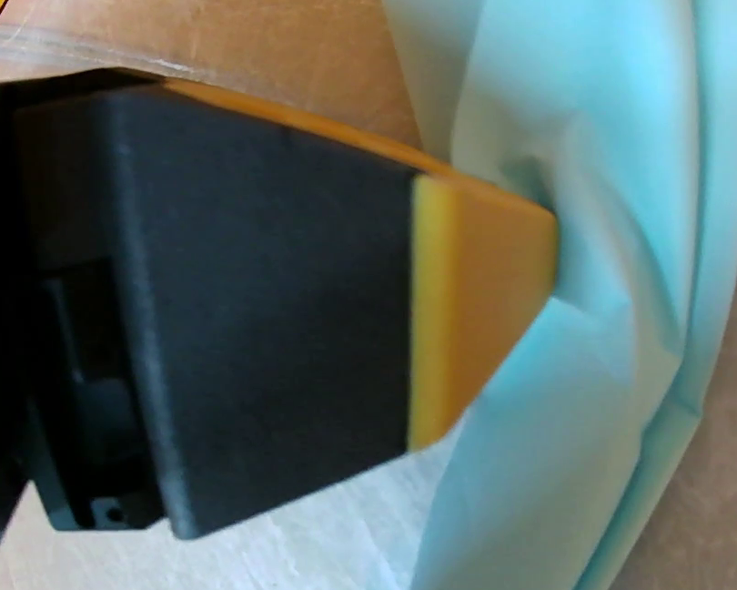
> Report the depth value at the spot at pixel [19, 77]. Round it.
about 38 centimeters
> Report the depth value at the spot at pixel [531, 96]. Round it.
about 10 centimeters
> Report the depth value at the spot at pixel [515, 123]. Round it.
about 10 centimeters
> Report the depth value at the spot at pixel [691, 445]. Round it.
about 8 centimeters
> Report the depth value at the spot at pixel [623, 552]. Round it.
about 9 centimeters
> Report the depth value at the spot at pixel [15, 87]. Round it.
about 6 centimeters
> If I'm looking through this camera, how far away is the spot at pixel [297, 213]? Round it.
about 6 centimeters
